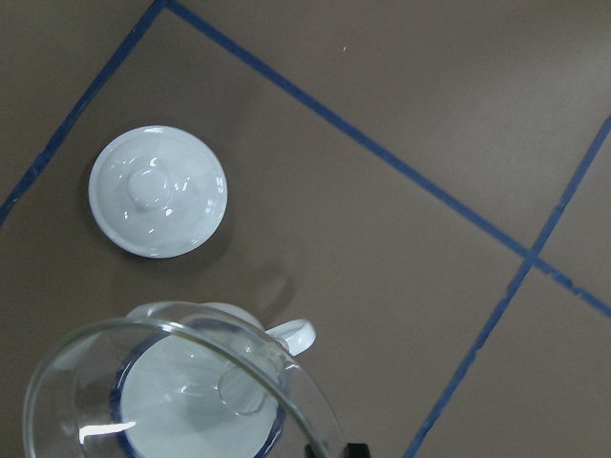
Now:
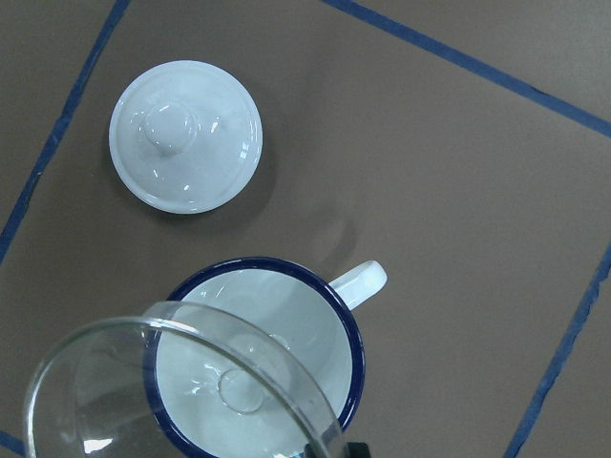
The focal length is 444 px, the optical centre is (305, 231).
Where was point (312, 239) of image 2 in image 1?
[257, 291]
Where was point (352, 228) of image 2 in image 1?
[291, 285]
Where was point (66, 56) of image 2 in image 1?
[56, 99]
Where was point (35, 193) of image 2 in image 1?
[8, 219]
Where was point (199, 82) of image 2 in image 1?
[178, 146]
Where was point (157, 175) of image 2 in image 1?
[130, 223]
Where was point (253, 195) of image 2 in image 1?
[211, 246]
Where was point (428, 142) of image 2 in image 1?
[361, 223]
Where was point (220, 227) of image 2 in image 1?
[178, 271]
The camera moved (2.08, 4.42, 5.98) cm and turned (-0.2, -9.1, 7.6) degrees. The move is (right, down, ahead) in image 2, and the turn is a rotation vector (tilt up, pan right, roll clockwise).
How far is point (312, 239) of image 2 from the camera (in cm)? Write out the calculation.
In image 1: (257, 291)
Lens distortion: small
Without the rotation = (257, 291) rotated by (0.2, 9.1, -7.6) degrees = (336, 290)
Disparity in y = 290 - 239 = 51 px
Pixels from centre = 290 - 231 = 59 px
Depth = (focal length * move down - pixels from centre * move ahead) / disparity = (444 * 4.42 - 59 * 5.98) / 51 = (1962.48 - 352.82) / 51 = 1609.66 / 51 = 31.6 cm
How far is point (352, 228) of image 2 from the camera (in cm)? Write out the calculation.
In image 1: (291, 285)
Lens distortion: small
Without the rotation = (291, 285) rotated by (0.2, 9.1, -7.6) degrees = (369, 281)
Disparity in y = 281 - 228 = 53 px
Pixels from centre = 281 - 231 = 50 px
Depth = (focal length * move down - pixels from centre * move ahead) / disparity = (444 * 4.42 - 50 * 5.98) / 53 = (1962.48 - 299) / 53 = 1663.48 / 53 = 31.4 cm
